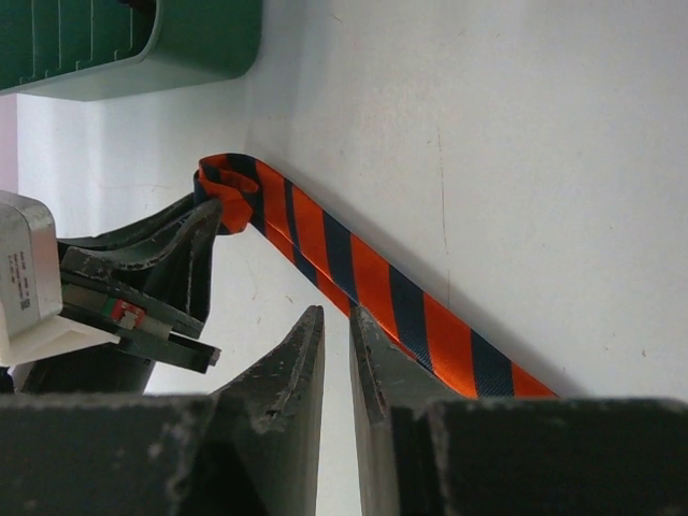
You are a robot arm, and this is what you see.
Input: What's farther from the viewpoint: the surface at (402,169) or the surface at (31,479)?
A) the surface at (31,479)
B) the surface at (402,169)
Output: B
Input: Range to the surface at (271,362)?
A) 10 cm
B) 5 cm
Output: A
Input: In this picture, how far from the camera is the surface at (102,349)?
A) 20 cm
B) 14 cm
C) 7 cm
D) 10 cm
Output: A
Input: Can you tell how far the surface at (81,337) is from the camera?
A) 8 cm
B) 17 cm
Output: B
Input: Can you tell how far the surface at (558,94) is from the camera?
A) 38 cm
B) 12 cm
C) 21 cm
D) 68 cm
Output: C
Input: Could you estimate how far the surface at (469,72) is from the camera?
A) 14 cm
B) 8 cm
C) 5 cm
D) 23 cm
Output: D
